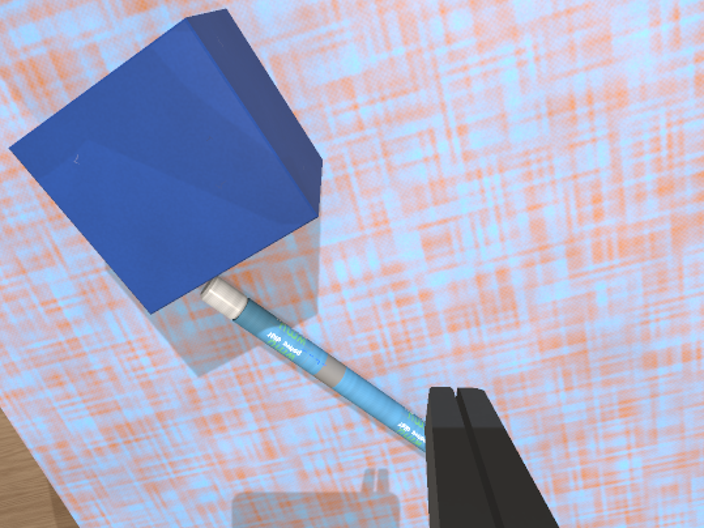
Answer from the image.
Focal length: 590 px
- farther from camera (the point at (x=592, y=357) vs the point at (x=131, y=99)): the point at (x=592, y=357)
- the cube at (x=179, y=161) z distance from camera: 5.2 inches
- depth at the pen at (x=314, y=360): 8.2 inches
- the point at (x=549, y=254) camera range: 8.0 inches
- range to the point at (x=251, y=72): 6.0 inches
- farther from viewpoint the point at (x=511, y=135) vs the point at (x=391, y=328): the point at (x=391, y=328)
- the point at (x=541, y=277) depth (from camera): 8.1 inches
